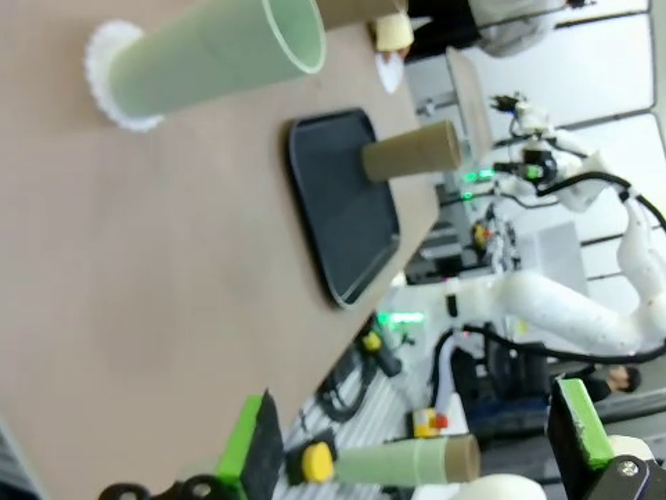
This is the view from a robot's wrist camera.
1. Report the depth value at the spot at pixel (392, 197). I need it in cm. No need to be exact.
93
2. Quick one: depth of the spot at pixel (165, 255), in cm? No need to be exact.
41
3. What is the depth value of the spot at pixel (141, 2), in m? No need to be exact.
0.41
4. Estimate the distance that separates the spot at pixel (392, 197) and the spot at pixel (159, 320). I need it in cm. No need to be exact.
61
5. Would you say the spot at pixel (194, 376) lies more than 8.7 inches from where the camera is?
Yes
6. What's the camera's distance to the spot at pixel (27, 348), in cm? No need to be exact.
27
